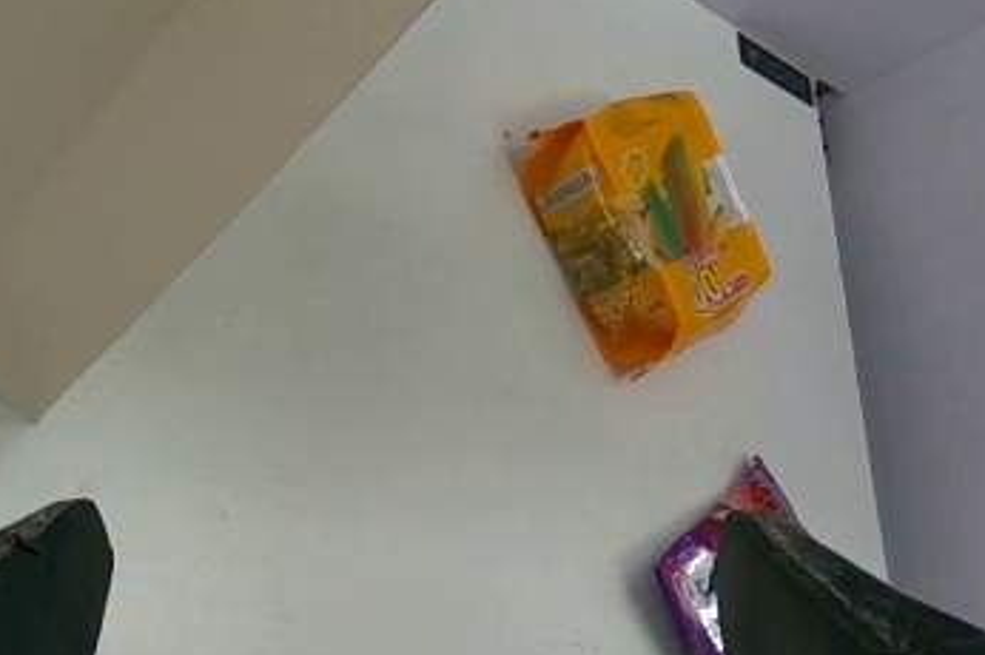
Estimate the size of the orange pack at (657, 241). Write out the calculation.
Real size ≈ 15.2 cm
Opposite edges: (595, 115), (704, 334)
Size in pixels = √((704 − 595)² + (334 − 115)²) = 245 px
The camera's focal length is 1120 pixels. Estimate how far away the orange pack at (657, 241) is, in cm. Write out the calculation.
Depth = focal length × real size / size in pixels = 1120 × 15.2 / 245 = 69.5 cm
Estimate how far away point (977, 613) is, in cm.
87.0
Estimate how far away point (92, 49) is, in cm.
30.7
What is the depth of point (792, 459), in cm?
83.6
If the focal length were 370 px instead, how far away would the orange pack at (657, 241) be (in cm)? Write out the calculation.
Depth = focal length × real size / size in pixels = 370 × 15.2 / 245 = 23.0 cm
